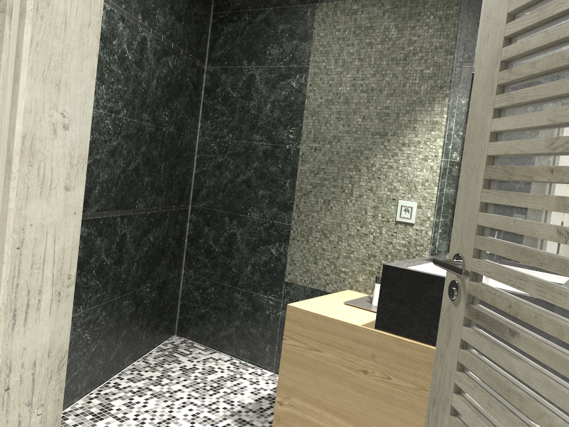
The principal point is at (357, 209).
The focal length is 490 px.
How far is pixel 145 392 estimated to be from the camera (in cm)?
295

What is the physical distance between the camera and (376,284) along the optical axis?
283 cm

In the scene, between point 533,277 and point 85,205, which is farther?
point 85,205

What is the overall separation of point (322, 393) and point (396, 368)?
0.46 metres

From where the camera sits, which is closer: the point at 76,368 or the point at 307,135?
the point at 76,368

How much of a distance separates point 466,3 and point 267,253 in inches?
83.0

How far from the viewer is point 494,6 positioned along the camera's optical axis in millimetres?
1410

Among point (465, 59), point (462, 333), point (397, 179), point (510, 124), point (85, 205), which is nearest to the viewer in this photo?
point (510, 124)

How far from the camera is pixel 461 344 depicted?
54.9 inches

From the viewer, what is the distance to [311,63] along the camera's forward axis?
336 cm

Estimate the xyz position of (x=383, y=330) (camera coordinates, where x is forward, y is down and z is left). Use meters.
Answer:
(2.35, 0.58, -0.12)

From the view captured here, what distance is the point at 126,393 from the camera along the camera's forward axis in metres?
2.90

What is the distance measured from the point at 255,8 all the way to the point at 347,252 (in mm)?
1971

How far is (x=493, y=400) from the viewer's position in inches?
48.0

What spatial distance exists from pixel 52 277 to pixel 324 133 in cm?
265

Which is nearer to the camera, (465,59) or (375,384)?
(375,384)

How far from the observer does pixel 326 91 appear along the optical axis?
3292mm

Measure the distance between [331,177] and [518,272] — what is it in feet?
7.11

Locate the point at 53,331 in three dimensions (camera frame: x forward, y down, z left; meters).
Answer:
(0.78, 0.19, 0.49)

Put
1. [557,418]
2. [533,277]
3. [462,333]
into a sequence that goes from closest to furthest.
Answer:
[557,418] → [533,277] → [462,333]

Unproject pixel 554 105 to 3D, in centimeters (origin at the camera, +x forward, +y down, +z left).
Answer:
(114, -24, -46)

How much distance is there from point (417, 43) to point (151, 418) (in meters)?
2.64

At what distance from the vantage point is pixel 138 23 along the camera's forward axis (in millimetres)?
2834
